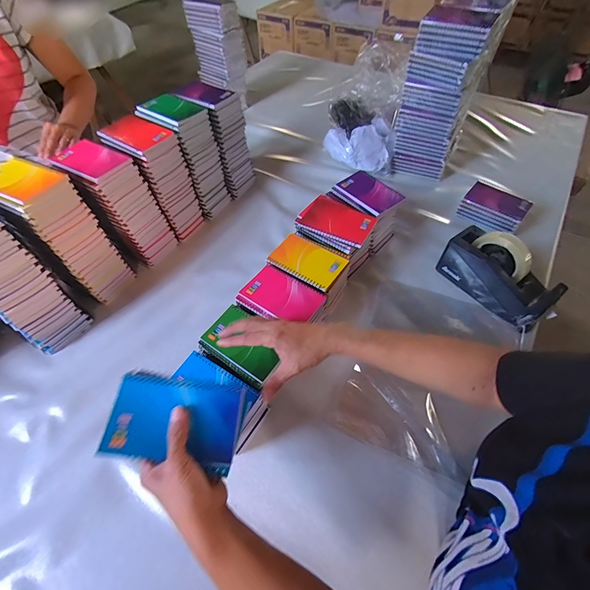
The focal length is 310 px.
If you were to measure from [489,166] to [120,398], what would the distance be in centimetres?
103.2

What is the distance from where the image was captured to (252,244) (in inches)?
28.87

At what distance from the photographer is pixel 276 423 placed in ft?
1.63

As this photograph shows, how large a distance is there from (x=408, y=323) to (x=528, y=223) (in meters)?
0.48

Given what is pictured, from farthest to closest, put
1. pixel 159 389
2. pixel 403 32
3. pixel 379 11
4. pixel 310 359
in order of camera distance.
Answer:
1. pixel 379 11
2. pixel 403 32
3. pixel 310 359
4. pixel 159 389

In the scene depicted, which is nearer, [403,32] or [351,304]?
[351,304]

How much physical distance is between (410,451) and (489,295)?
32.5cm

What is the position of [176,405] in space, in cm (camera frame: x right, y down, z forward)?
(-12.8, 12.0, 33.5)

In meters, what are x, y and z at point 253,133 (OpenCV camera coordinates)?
(-0.131, -0.506, 0.964)

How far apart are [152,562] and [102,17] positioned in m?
2.42

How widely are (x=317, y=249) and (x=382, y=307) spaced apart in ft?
0.56

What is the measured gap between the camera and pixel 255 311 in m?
0.53

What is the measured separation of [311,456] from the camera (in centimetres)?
47.2

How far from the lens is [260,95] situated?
4.214 feet

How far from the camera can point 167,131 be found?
591 millimetres

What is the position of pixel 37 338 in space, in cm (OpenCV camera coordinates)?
(-44.8, 7.6, 53.8)

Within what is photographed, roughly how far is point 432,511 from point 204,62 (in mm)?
1224

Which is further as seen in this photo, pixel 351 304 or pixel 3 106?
pixel 3 106

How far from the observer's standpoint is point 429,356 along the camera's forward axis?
1.184 feet

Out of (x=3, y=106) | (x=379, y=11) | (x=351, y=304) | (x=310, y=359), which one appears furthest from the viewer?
(x=379, y=11)

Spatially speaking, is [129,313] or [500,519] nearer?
[500,519]

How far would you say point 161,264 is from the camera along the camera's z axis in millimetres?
694

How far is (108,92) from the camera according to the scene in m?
2.00
